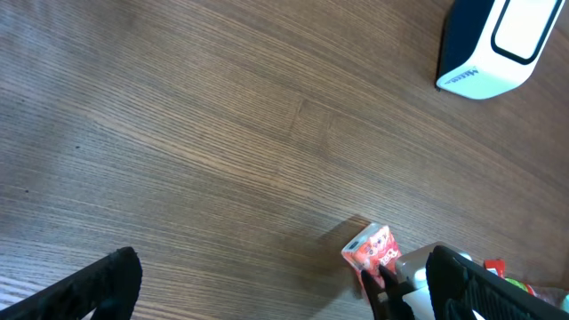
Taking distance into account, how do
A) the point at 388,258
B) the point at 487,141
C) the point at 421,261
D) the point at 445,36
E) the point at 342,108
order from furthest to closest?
the point at 487,141
the point at 445,36
the point at 342,108
the point at 388,258
the point at 421,261

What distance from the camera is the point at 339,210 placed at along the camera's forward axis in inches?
11.87

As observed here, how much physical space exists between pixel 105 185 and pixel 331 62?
0.788ft

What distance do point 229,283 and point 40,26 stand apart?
0.844ft

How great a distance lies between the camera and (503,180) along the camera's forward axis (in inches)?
15.36

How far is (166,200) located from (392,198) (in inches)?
9.29

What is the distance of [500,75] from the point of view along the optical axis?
0.310 m

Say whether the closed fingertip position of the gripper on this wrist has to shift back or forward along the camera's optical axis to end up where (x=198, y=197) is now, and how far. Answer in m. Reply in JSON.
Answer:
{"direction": "forward", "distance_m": 0.159}

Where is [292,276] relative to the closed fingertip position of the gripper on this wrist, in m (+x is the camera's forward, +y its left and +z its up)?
(0.186, -0.007, -0.080)

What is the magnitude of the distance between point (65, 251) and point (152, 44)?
0.179m

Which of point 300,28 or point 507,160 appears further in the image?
point 507,160

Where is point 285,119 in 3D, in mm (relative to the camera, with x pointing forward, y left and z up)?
(284, 0, 41)

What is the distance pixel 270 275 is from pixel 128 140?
17.4 centimetres

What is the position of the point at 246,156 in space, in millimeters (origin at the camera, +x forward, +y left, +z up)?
(270, 37, 5)

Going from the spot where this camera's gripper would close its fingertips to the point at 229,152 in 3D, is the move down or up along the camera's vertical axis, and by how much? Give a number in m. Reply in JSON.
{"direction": "up", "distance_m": 0.041}

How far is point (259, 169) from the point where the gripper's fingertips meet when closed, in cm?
18.2

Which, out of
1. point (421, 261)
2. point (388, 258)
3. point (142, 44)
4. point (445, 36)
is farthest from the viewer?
point (445, 36)

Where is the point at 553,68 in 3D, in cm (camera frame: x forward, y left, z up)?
(43.5, -40.7, 14.1)

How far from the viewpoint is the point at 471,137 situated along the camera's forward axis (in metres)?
0.371

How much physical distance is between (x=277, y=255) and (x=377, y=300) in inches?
3.77

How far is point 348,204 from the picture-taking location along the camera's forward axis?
306 millimetres

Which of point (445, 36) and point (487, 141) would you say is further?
point (487, 141)

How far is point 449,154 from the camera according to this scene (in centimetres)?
35.7

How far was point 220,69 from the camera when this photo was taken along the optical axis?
0.866 ft

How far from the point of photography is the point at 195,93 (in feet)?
0.839

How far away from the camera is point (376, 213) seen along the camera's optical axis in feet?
1.042

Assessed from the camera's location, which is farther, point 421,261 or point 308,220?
point 308,220
